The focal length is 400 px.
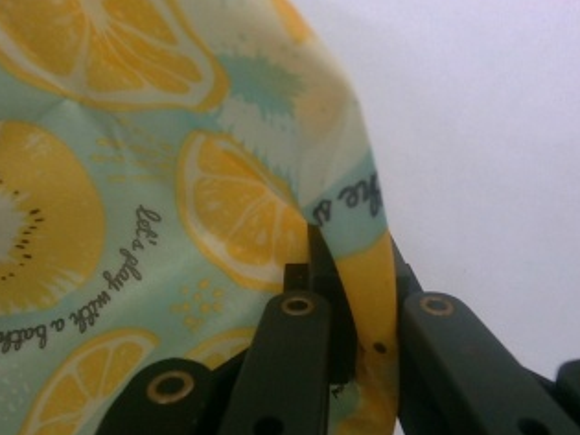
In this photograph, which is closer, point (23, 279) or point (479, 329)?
point (479, 329)

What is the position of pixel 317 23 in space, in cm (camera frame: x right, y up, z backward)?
(1.4, 9.7, -19.9)

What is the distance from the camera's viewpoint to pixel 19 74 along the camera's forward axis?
0.520 ft

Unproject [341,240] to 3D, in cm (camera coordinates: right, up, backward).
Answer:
(1.1, -0.5, -8.2)

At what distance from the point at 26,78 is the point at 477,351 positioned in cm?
18.1

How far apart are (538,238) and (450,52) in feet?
0.335

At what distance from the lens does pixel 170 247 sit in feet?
0.511

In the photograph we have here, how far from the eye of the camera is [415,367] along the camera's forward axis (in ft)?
0.227

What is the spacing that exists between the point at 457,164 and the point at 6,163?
18.7 centimetres

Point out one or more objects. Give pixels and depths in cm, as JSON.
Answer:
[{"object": "fabric", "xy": [196, 183], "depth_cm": 16.0}]

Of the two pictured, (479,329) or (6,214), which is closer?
(479,329)

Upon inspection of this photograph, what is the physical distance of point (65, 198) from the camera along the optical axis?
0.508ft

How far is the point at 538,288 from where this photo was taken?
0.169m

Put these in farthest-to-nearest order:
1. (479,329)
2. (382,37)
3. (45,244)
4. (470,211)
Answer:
(382,37), (470,211), (45,244), (479,329)

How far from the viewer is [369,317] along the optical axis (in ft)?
0.261

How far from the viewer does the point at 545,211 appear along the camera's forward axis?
0.179m

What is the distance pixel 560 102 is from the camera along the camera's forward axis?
19.7 centimetres

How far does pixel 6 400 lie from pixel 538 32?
0.928 ft
